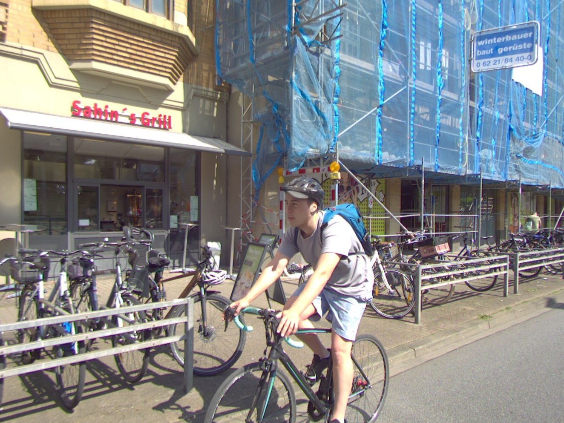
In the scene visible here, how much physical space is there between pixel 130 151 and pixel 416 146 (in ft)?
26.0

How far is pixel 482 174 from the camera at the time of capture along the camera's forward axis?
13454 millimetres

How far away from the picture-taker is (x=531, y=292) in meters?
8.29

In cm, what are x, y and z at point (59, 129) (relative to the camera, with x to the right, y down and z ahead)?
(-369, -131, 683)

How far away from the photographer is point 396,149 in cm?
1015

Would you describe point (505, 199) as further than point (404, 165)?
Yes

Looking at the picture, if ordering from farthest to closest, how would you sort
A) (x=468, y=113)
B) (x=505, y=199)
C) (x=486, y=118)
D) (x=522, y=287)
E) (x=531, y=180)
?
(x=505, y=199), (x=531, y=180), (x=486, y=118), (x=468, y=113), (x=522, y=287)

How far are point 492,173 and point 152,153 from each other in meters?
10.6

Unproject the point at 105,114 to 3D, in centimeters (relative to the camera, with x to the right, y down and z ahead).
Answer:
(-373, -197, 873)

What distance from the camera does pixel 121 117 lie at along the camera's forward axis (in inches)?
356

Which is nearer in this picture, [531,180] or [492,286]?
[492,286]

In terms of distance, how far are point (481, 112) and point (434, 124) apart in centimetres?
273

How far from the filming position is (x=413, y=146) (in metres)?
10.7

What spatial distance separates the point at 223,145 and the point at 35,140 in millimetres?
4678

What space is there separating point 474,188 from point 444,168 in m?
4.49

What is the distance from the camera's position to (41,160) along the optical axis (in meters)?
9.75

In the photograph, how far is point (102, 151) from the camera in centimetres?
1186

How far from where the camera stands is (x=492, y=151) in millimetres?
13807

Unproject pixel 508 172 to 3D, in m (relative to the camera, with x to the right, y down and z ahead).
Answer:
(7.57, -1.24, 14.61)

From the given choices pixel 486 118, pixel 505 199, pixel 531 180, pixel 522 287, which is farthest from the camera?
pixel 505 199

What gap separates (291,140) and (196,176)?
3.49 meters

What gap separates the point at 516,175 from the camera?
598 inches

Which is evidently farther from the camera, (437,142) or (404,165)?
(437,142)
